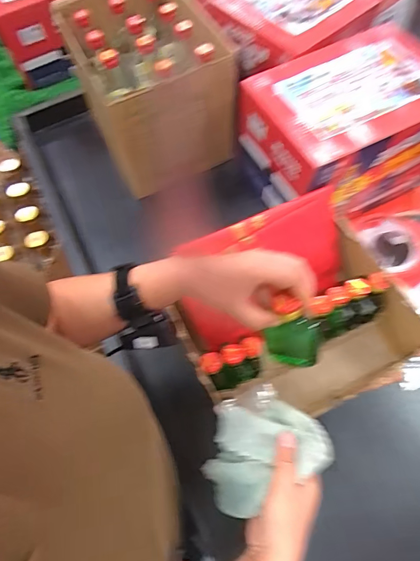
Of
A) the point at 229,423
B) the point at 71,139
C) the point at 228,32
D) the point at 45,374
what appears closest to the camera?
the point at 45,374

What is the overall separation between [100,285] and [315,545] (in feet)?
1.670

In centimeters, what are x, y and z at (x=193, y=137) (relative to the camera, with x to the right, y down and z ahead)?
(-3.4, -28.5, 74.4)

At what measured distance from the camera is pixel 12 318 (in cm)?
26.7

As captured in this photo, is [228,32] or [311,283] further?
[228,32]

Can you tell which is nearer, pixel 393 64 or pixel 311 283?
pixel 311 283

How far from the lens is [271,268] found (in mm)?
389

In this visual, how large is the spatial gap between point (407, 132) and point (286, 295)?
399 mm

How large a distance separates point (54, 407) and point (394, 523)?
0.577 meters

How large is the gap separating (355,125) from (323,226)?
0.162 meters

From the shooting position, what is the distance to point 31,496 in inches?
8.19

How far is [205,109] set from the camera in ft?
2.314

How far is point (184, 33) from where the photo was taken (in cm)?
68.4

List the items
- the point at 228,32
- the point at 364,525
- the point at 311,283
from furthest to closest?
the point at 228,32, the point at 364,525, the point at 311,283

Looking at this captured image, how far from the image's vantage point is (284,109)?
2.082 ft

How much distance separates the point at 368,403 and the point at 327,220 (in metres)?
0.319

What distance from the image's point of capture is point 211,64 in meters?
0.630

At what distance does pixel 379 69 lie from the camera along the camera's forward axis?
25.07 inches

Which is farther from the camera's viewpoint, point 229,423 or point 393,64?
point 393,64

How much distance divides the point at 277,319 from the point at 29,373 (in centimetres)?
24.3

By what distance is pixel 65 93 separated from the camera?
87.2 centimetres

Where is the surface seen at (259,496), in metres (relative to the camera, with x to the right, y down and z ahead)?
(0.051, 0.229, 0.402)

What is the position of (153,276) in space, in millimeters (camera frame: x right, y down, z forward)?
(-63, -4, 414)
